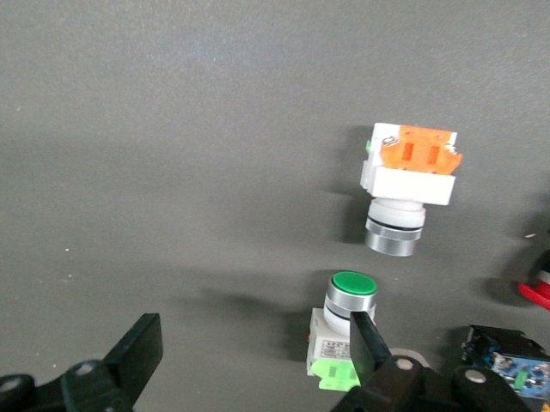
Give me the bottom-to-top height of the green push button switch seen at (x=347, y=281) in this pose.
26 mm
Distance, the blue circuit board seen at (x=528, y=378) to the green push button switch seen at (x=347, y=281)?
112 mm
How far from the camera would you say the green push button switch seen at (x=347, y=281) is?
182 mm
